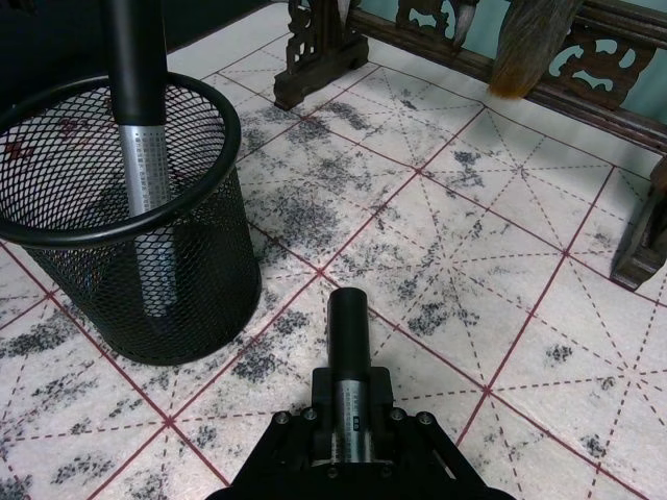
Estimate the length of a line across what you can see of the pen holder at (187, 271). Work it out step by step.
Physical size ≈ 12.1 cm
Opposite edges: (105, 77), (144, 362)
Size in pixels = √((144 − 105)² + (362 − 77)²) = 288 px
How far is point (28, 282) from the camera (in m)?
0.214
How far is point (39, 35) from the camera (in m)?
0.346
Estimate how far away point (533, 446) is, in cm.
17.0
